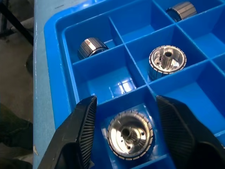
The depth at the roller at 130,136 is one hundred seven millimetres.
The estimated distance from the spot at pixel 66,136 to the roller at 130,136 is fifty-eight millimetres.
The spot at pixel 66,136 appears at a camera distance of sixty-three millimetres.
The spot at pixel 82,101 sits ninety-five millimetres from the camera.
The spot at pixel 151,39 has a depth from the camera of one hundred forty-one millimetres.
